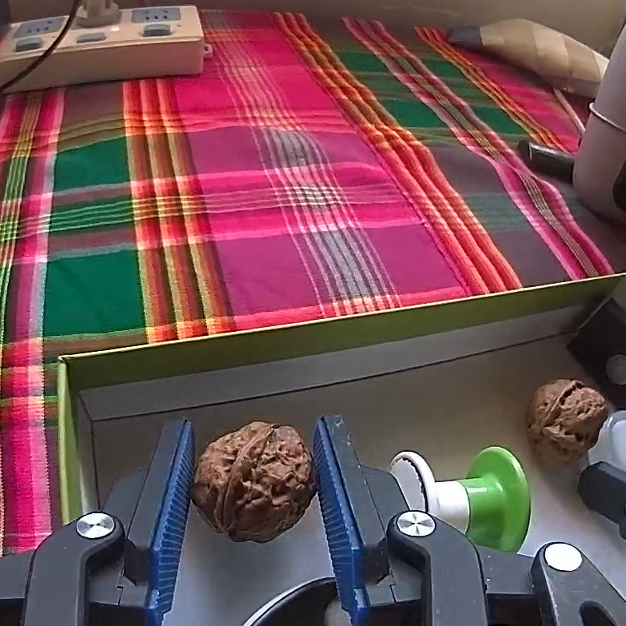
Question: On the screen, to get to the white tray at [301, 382], which vertical direction does the brown walnut need to take?
Answer: Up.

Question: On the screen, which way vertically is the brown walnut from the power strip? Up or down?
Answer: Down.

Question: Judging by the photo, is the white tray at [301, 382] more to the left or more to the right than the power strip?
Answer: Right.

